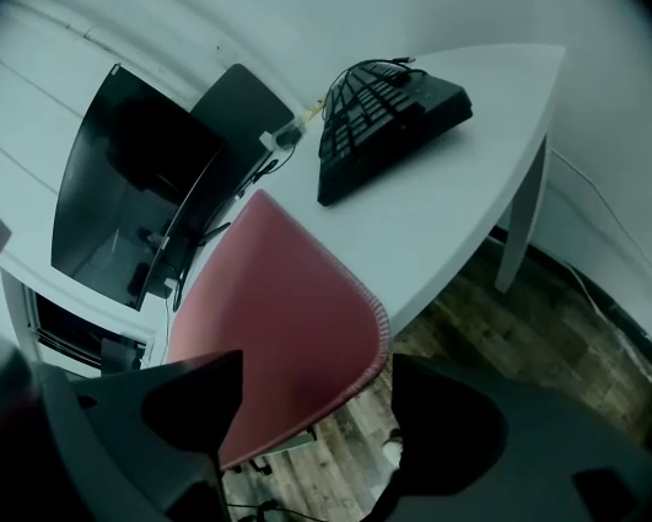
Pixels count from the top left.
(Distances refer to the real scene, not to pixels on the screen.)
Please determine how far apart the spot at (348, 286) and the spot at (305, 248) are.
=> 6.3 centimeters
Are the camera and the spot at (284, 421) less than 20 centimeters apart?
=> Yes
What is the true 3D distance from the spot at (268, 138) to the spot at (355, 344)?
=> 59.2 centimeters
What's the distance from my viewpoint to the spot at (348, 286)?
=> 11.2 centimeters
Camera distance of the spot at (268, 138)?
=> 48.0 centimeters
